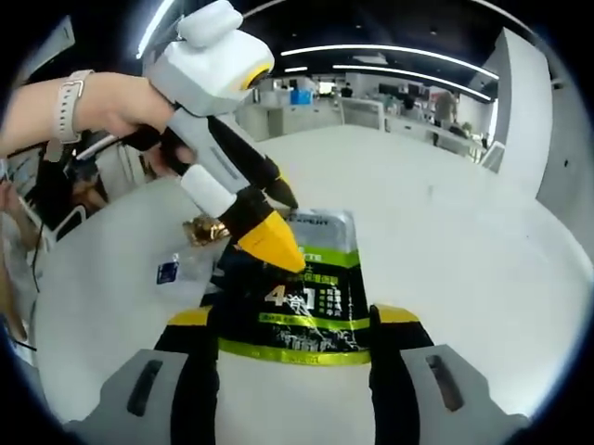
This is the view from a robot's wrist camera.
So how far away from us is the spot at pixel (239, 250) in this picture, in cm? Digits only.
16.7
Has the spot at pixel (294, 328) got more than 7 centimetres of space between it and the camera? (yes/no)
Yes
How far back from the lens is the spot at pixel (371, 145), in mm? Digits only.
500
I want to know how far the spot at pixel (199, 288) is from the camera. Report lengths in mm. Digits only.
136
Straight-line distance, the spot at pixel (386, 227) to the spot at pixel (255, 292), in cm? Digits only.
14.7
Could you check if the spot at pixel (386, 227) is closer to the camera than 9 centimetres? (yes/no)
No
